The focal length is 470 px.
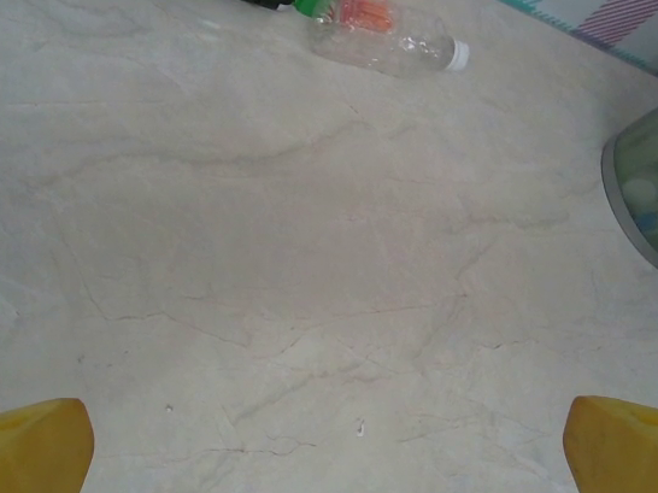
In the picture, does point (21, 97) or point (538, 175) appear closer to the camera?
point (21, 97)

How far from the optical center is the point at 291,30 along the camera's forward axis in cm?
44.6

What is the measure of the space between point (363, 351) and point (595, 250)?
0.335 m

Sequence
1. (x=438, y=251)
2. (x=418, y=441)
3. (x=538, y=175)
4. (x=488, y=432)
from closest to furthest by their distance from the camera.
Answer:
(x=418, y=441) < (x=488, y=432) < (x=438, y=251) < (x=538, y=175)

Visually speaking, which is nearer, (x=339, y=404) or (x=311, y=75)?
(x=339, y=404)

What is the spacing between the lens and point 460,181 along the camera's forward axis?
0.478 metres

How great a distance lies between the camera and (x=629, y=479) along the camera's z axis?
0.250ft

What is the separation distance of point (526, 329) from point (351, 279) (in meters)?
0.188

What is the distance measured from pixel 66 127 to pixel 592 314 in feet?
1.688

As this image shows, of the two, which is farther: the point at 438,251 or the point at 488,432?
the point at 438,251

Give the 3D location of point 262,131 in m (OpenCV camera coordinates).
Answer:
(-0.056, -0.095, 0.392)

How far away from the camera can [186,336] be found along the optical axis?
1.023ft

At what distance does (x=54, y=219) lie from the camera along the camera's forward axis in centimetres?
30.0

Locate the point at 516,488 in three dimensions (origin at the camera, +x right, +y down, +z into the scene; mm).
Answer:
(152, 197, 384)

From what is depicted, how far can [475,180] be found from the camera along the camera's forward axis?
1.601ft

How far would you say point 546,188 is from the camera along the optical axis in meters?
0.537

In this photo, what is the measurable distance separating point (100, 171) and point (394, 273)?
0.787ft

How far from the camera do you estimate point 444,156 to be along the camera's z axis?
0.480 m

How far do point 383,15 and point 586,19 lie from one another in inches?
18.21

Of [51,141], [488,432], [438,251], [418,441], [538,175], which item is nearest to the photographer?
[51,141]

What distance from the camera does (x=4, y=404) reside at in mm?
257

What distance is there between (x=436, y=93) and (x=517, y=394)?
1.026ft

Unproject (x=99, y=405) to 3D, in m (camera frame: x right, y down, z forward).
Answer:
(-0.136, 0.094, 0.277)
